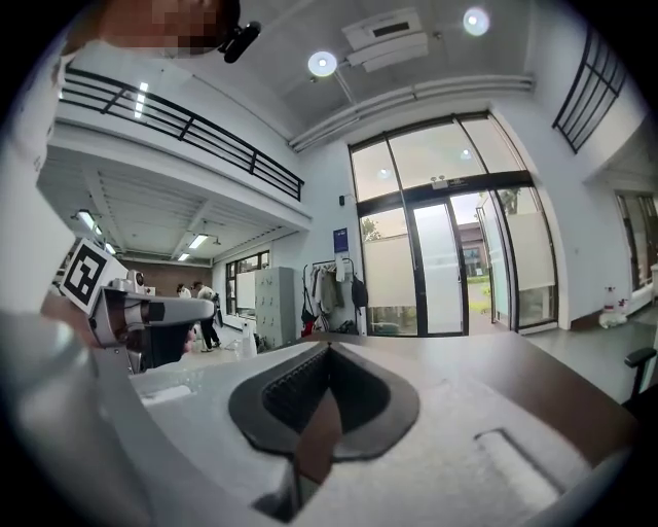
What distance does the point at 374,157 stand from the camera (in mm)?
2937

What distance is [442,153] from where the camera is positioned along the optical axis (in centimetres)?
221.4

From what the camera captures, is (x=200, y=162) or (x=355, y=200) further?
(x=355, y=200)

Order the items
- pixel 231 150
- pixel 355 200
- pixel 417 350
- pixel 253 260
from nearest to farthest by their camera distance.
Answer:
pixel 417 350
pixel 231 150
pixel 355 200
pixel 253 260

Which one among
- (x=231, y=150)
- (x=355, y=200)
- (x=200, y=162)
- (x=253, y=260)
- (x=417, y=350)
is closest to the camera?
(x=417, y=350)

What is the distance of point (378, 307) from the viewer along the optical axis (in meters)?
2.71

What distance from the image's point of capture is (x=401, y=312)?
250.4 centimetres

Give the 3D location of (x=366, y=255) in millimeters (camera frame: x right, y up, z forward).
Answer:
(686, 183, 2913)

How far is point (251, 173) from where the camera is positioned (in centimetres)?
228.8

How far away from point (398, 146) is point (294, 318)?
432.5 centimetres

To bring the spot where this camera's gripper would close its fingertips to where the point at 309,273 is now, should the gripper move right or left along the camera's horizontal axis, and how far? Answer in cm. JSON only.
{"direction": "left", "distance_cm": 37.7}

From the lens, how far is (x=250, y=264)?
15.302 ft

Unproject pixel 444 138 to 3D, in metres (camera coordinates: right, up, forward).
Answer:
(2.288, 2.546, 2.177)

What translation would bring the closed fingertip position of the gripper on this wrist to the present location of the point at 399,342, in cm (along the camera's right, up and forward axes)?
(36.5, -34.6, 61.8)

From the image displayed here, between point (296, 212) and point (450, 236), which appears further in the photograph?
point (296, 212)

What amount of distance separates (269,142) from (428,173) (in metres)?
3.33

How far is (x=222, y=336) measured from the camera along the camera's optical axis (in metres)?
3.78

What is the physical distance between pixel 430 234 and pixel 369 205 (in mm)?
1250

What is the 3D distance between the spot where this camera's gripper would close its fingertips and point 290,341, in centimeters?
344.3

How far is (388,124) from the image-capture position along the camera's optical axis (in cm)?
261.9

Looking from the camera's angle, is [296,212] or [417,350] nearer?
[417,350]

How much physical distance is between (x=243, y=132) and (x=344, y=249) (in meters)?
3.00

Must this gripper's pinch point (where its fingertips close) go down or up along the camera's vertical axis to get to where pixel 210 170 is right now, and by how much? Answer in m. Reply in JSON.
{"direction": "up", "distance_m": 1.278}

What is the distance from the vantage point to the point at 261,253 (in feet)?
14.33

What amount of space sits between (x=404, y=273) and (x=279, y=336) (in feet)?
8.81

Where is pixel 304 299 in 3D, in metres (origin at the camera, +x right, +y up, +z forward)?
(-0.485, -0.636, 2.890)

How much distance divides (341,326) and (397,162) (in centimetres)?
331.2
